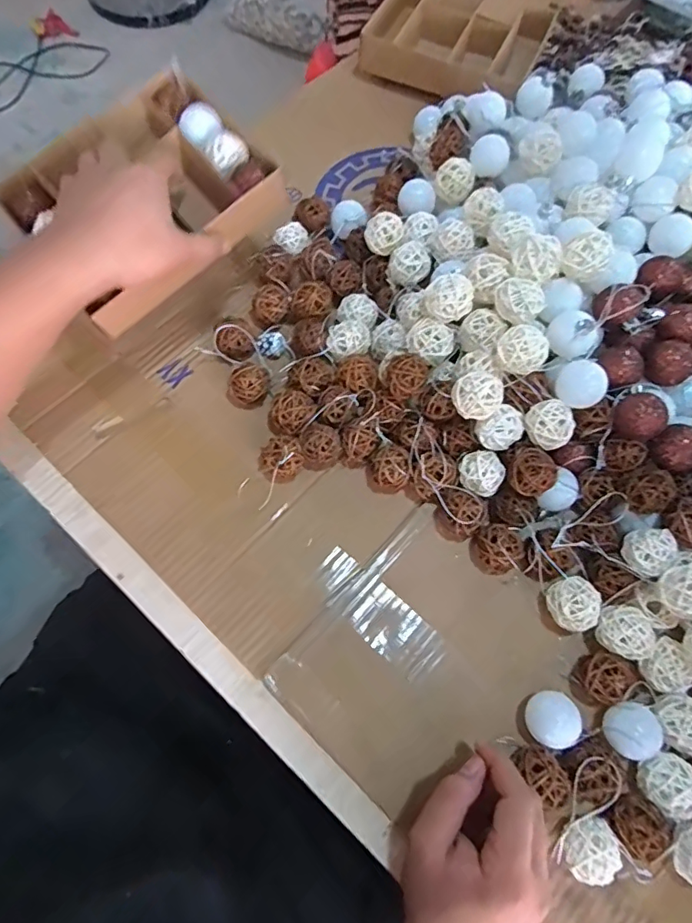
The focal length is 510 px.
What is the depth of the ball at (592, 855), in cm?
36.3
